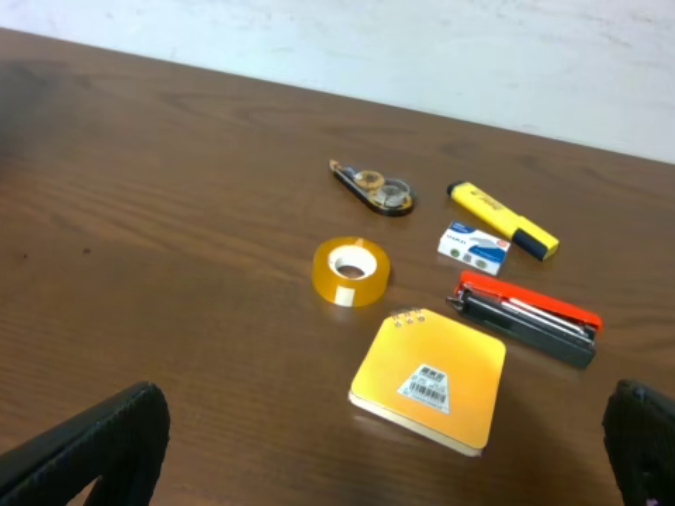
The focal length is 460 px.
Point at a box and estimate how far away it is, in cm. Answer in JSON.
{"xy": [470, 245], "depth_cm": 36.8}
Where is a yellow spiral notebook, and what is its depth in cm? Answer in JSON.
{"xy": [426, 381], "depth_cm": 26.6}
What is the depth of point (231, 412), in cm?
25.0
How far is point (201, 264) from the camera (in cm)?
33.2
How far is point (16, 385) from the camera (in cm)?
24.4
